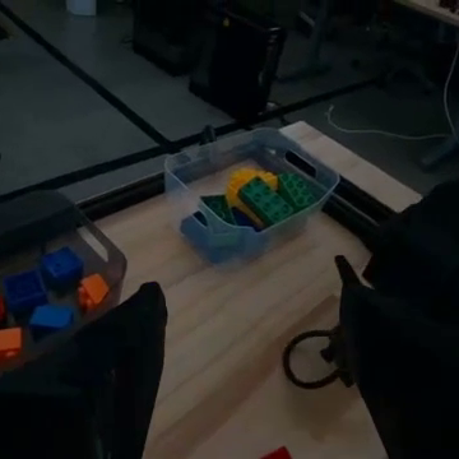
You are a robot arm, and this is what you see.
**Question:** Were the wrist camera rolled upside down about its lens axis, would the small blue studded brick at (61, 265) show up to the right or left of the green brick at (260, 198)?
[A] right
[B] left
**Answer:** [A]

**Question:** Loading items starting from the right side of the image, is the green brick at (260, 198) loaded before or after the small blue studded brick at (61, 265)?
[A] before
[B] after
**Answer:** [A]

